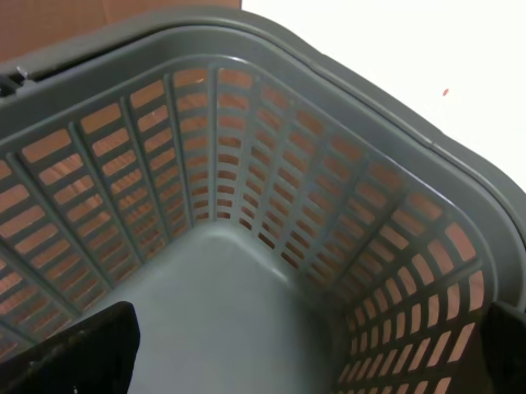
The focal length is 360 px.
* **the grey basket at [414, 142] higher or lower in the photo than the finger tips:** Higher
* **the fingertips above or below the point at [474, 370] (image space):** Above
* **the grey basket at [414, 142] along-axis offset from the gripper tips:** 116 millimeters
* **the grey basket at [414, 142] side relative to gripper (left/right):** Right
